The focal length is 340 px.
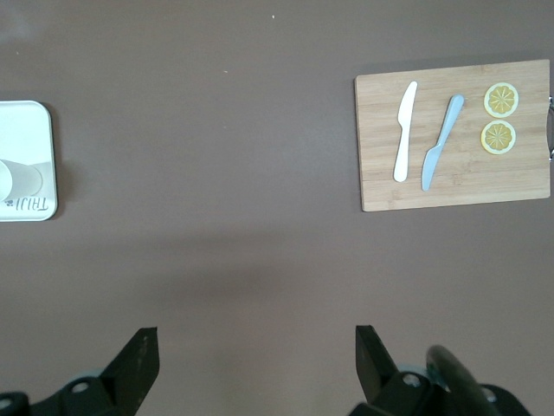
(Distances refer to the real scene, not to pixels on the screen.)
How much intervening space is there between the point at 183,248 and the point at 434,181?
0.477m

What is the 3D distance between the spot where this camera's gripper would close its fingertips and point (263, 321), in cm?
50.0

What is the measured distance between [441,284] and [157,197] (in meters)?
0.556

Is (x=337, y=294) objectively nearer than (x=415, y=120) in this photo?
No

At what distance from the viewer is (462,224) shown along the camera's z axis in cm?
61.3

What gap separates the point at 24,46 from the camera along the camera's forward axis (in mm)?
605

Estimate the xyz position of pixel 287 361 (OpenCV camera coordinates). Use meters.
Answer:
(0.017, 0.295, 0.646)

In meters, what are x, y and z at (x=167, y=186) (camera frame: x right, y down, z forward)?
(-0.207, -0.042, 0.622)

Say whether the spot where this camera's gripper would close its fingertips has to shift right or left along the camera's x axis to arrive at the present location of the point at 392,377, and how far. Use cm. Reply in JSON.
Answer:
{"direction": "right", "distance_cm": 4.8}

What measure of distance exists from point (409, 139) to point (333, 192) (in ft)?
0.533

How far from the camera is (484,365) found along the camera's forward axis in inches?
25.05

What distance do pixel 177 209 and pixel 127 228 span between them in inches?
4.03

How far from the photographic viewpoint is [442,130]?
1.924ft

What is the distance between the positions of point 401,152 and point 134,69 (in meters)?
0.503

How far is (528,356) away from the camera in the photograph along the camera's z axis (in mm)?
632

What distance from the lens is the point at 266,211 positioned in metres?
0.621

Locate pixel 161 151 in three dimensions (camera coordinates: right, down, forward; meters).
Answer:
(-0.217, -0.107, 0.616)

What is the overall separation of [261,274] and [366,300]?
0.668ft

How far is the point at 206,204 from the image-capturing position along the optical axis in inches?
24.52

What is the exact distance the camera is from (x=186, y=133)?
0.612 meters

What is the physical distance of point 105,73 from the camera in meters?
0.606

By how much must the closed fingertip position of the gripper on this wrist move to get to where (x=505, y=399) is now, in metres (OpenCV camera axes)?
(0.073, -0.007, -0.072)

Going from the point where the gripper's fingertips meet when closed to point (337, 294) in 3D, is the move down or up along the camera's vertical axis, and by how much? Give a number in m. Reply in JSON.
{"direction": "down", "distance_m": 0.100}
